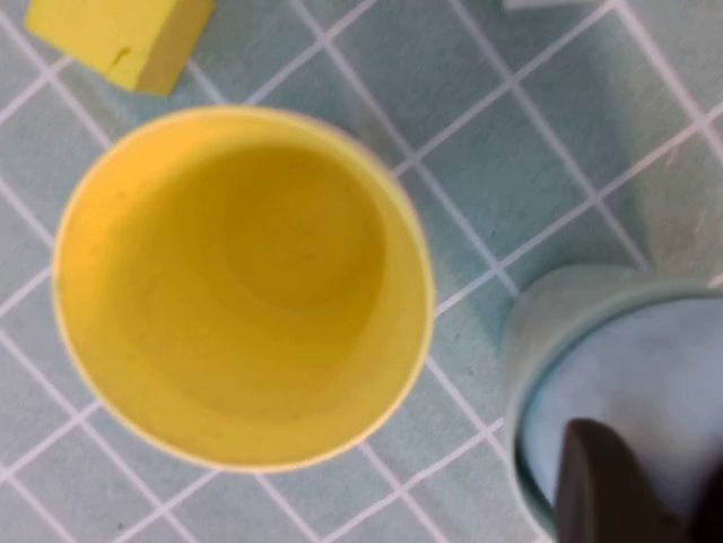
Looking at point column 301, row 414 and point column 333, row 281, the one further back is point column 333, row 281.
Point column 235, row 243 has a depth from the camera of 21.4 cm.
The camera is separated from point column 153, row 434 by 14.2 cm.
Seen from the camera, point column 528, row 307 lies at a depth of 20.8 cm.
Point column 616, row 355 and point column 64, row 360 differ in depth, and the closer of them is point column 616, row 355.
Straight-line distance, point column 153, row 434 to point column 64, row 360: 12.0 cm.
